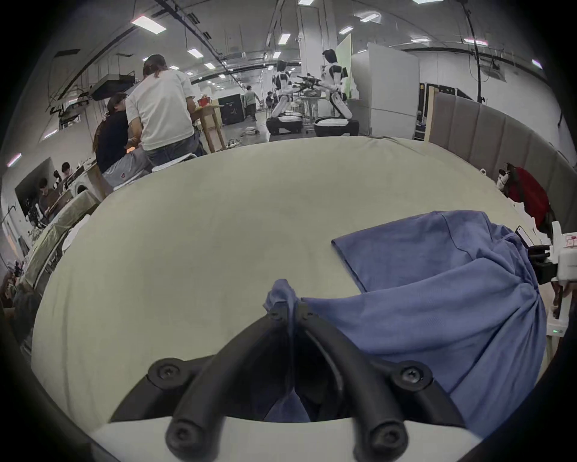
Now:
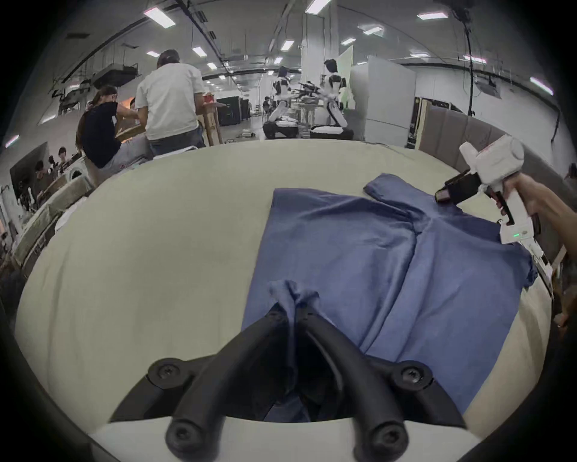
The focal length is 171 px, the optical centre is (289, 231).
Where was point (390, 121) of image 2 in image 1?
[396, 109]
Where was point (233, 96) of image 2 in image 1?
[235, 93]
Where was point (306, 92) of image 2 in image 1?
[307, 85]
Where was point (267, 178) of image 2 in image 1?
[251, 198]
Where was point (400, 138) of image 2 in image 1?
[408, 127]
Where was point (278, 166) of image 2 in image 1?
[266, 180]
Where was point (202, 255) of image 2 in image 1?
[175, 305]
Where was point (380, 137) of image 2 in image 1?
[387, 126]
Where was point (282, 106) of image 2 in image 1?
[283, 101]
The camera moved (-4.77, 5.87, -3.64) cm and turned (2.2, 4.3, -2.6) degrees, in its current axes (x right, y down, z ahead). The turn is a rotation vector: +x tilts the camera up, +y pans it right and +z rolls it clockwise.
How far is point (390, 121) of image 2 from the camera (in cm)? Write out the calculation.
Match in image 1: (396, 109)
Lens distortion: too large to triangulate
Estimated depth: about 227.0 cm
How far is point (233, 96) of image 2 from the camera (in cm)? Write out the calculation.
Match in image 1: (235, 93)
Lens distortion: too large to triangulate
Estimated depth: about 506.1 cm
